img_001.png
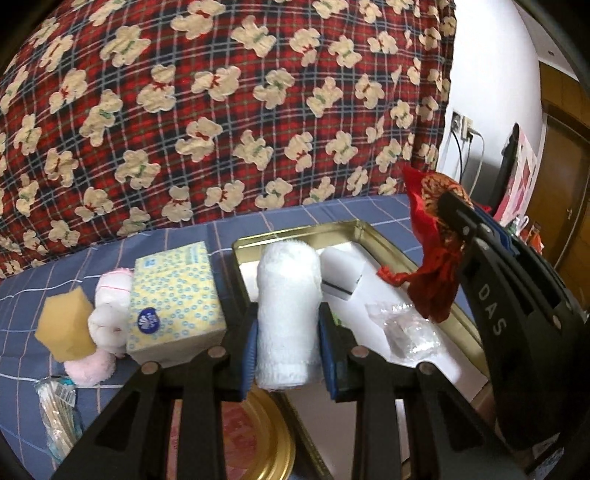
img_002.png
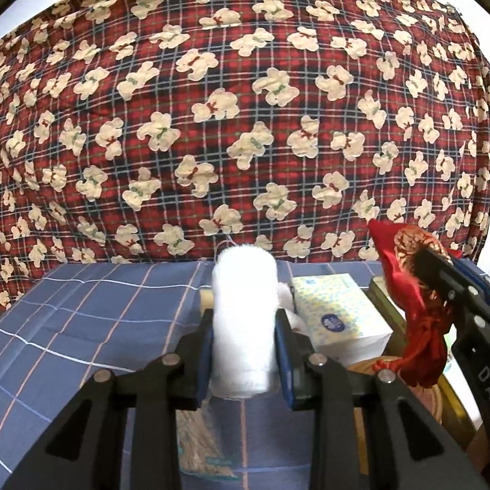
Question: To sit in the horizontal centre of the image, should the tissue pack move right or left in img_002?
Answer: Left

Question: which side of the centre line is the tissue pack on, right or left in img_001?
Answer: Left

